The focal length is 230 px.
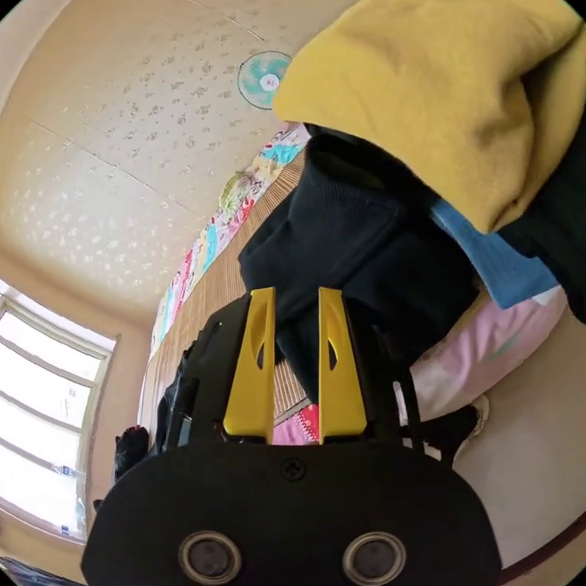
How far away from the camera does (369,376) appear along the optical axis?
7.3 centimetres

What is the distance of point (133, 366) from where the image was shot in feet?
5.349

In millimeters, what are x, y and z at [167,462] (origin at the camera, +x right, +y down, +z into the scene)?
(-32, 43, 42)

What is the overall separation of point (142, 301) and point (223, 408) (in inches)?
85.73

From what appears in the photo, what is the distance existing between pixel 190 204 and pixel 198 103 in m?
0.714

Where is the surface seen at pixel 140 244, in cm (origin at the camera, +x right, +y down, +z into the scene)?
(-119.7, -38.1, 151.6)

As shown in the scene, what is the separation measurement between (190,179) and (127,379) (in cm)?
167.8

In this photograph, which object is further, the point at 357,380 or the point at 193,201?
the point at 193,201

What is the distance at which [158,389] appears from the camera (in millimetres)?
999

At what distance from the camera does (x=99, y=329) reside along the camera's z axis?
5.177 feet

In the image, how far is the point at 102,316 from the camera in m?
1.656

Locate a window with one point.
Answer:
[11,416]

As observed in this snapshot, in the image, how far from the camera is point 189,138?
1209mm

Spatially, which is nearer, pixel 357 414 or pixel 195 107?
pixel 357 414

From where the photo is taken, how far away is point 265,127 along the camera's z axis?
128.4 cm

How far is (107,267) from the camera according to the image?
1.515 metres

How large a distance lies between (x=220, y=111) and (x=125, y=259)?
1331 millimetres
